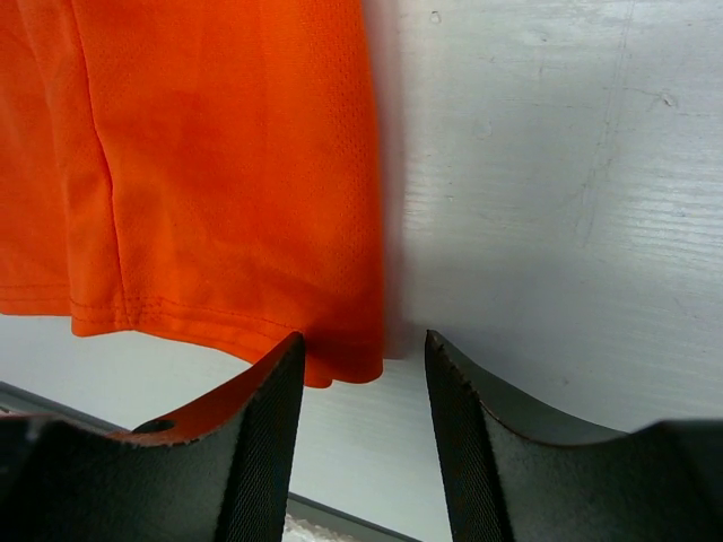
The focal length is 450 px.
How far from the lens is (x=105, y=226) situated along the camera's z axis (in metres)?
0.171

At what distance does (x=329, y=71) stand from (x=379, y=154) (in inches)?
1.04

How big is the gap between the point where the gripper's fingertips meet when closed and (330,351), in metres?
0.015

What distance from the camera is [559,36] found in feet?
0.339

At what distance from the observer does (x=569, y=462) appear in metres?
0.045

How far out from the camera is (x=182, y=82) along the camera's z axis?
0.142 metres

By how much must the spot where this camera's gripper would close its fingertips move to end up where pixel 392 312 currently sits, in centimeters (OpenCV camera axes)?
(0.9, -0.6, 0.1)

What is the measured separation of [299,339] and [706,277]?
11.2 centimetres

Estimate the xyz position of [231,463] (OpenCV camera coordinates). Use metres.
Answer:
(-0.022, 0.029, 0.070)

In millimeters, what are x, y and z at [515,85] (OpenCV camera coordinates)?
(36, -48, 111)

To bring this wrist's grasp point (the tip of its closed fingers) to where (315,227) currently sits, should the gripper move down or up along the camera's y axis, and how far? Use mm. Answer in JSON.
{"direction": "up", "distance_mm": 34}

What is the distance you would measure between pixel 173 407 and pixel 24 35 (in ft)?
0.556

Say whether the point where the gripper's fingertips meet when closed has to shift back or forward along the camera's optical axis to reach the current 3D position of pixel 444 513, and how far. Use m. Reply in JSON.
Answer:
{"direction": "forward", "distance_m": 0.028}

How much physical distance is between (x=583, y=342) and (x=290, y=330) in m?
0.095

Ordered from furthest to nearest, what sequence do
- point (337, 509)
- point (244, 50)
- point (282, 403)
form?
point (337, 509)
point (244, 50)
point (282, 403)

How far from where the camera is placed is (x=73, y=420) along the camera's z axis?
276mm

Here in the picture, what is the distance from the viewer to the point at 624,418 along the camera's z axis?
0.132 meters

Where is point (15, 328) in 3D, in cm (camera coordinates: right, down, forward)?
(-21.3, 3.0, 26.3)

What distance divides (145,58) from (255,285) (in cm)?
8.2

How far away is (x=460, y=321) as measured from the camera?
0.466 ft

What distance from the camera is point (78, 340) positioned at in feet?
0.787

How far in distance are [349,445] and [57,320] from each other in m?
0.179

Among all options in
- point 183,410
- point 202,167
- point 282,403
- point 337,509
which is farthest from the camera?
point 337,509

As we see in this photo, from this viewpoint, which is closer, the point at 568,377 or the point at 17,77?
the point at 568,377

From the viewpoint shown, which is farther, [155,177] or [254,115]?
[155,177]

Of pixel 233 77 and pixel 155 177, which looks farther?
pixel 155 177

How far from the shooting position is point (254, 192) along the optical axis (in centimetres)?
14.6
